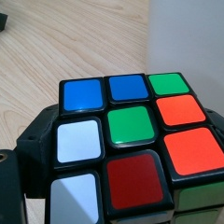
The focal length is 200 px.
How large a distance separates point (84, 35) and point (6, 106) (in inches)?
5.51

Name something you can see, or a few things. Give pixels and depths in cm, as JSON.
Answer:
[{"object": "cube", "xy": [132, 140], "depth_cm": 7.6}]

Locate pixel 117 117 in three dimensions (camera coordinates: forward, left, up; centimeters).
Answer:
(8.3, -0.2, -0.2)

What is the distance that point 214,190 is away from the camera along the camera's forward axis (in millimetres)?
65

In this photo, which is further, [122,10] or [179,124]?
[122,10]

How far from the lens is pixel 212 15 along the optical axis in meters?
0.113

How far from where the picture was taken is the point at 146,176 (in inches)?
2.59

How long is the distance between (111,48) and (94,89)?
187 mm

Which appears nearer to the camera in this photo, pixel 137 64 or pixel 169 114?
pixel 169 114

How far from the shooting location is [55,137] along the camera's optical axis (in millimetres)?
78

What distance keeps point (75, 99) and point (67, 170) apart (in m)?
0.033

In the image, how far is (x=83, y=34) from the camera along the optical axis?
0.285 meters

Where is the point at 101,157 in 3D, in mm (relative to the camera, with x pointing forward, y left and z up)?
(72, 4, -16)

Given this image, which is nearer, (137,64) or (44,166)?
(44,166)

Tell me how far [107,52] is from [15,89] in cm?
12.3

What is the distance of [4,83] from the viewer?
0.810ft

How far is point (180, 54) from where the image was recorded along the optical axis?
15.2 centimetres

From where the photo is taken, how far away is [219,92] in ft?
0.484
